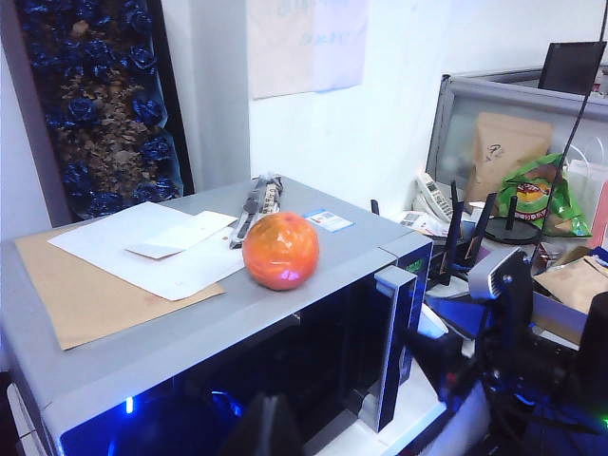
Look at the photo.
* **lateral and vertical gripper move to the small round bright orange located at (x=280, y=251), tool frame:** 2 centimeters left; 14 centimeters down
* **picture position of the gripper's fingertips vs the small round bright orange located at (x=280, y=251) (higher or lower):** lower
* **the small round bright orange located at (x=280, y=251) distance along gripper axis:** 28 centimeters
